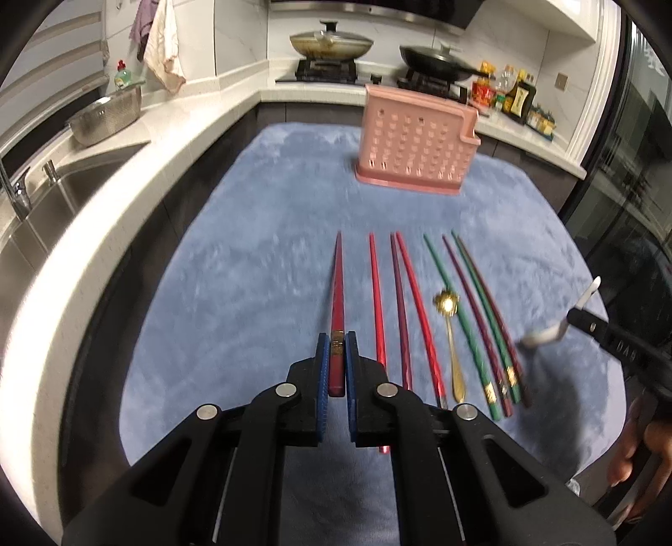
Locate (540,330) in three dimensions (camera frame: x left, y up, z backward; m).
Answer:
(-0.255, -0.072, -0.244)

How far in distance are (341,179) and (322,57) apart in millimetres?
693

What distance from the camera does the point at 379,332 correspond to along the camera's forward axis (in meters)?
0.234

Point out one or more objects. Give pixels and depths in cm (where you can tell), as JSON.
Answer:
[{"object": "sink", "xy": [55, 198]}, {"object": "dark red chopstick", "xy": [337, 290]}, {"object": "metal colander", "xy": [105, 118]}, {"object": "pink perforated utensil holder", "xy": [416, 147], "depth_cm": 33.3}, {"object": "gold flower spoon", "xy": [452, 336], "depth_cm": 23.8}]

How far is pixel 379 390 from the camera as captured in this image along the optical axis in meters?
0.078

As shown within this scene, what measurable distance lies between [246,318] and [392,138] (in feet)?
0.979

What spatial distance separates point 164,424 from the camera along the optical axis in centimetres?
16.0

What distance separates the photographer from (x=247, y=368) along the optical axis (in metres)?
0.205

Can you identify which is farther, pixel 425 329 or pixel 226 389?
pixel 425 329

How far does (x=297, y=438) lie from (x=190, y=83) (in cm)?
90.7

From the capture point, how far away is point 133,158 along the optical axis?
308mm

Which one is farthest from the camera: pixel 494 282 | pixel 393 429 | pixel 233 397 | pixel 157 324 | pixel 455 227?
pixel 455 227

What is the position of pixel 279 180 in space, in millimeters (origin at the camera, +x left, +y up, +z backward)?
(87, 141, -371)

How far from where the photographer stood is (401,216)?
1.123 ft

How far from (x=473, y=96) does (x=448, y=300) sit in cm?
119.4

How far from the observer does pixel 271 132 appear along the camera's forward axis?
484 millimetres

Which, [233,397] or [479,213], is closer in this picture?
[233,397]

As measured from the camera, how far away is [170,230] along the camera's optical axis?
35.9cm
